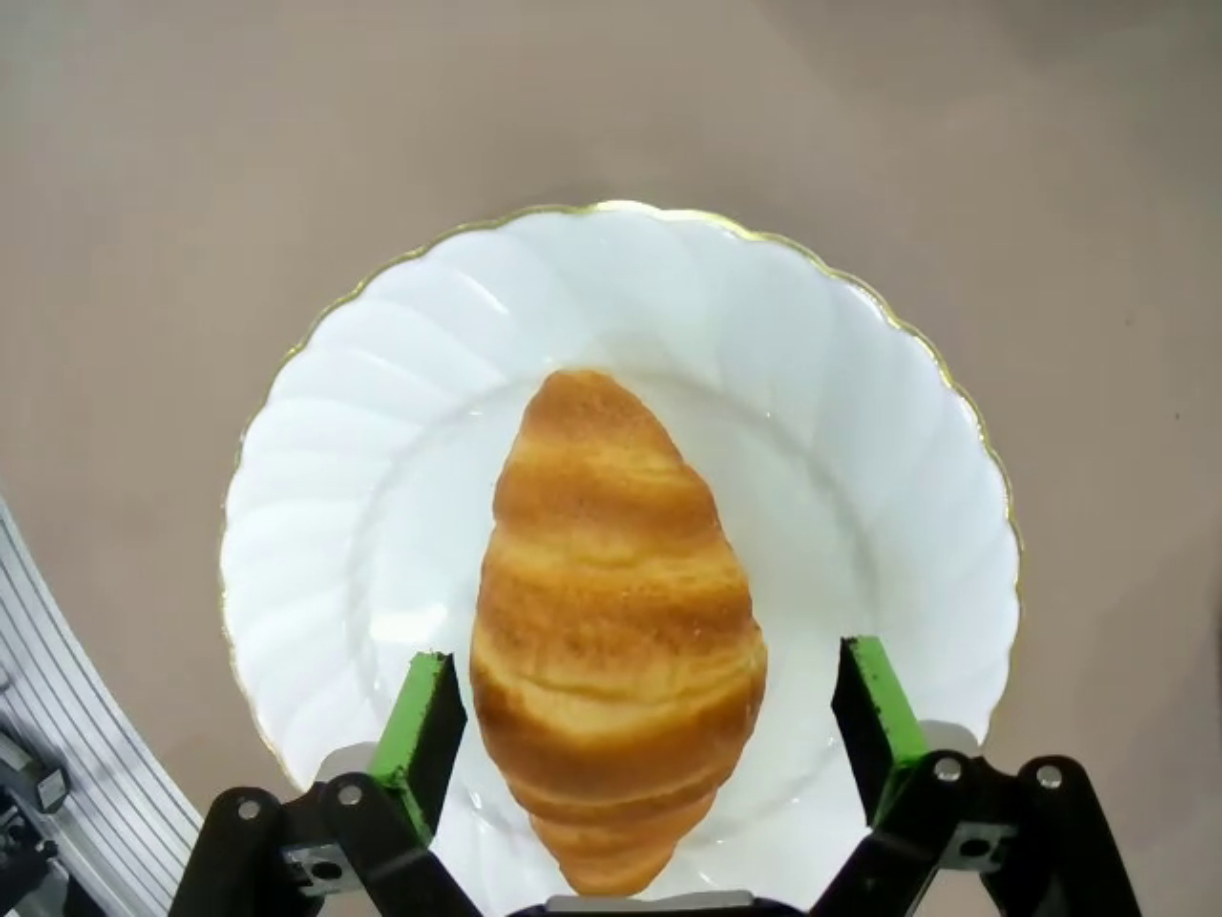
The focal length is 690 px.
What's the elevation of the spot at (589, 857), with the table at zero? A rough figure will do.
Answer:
37 mm
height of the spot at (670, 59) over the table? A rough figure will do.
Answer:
0 mm
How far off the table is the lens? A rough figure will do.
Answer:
172 mm
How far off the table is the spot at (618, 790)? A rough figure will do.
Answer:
49 mm
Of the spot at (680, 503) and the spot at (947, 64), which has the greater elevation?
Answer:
the spot at (680, 503)
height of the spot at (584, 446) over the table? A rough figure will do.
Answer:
30 mm
